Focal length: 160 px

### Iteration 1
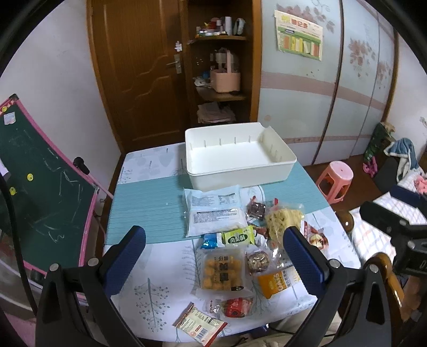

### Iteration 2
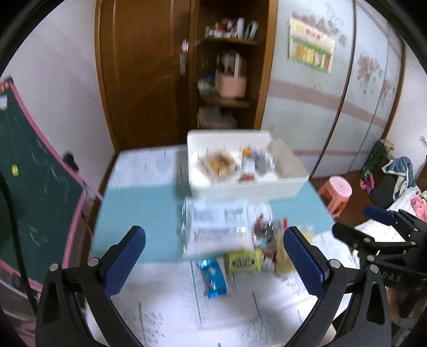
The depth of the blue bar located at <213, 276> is 11 inches.
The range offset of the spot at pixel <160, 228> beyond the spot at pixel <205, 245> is 2 inches.
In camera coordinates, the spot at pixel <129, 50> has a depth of 37 inches.
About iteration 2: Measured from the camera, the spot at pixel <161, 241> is 13 inches away.

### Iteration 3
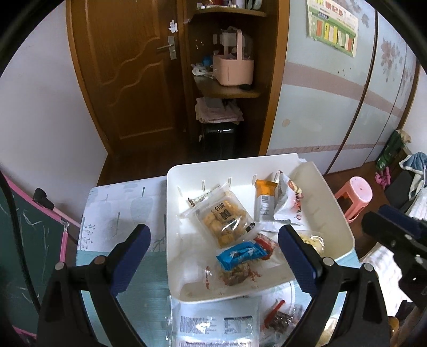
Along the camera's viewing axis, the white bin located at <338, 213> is 10 inches out.
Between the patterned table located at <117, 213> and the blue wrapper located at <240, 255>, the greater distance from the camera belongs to the patterned table.
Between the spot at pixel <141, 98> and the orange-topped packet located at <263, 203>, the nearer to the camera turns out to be the orange-topped packet located at <263, 203>.

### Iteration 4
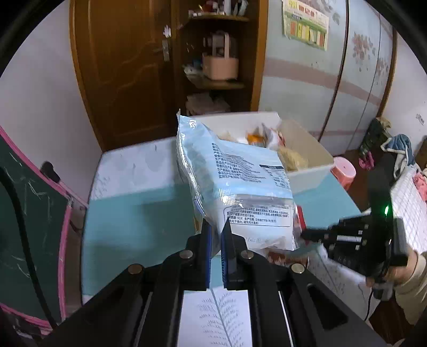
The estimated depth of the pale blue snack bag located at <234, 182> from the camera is 5 inches.
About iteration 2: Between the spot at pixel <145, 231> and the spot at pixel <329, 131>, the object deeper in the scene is the spot at pixel <329, 131>.
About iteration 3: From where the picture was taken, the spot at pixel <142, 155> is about 57 inches away.
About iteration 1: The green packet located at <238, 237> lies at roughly 14 inches from the camera.
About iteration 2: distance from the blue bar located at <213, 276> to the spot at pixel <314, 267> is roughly 10 inches
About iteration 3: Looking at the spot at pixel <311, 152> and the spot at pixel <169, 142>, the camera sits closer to the spot at pixel <311, 152>.
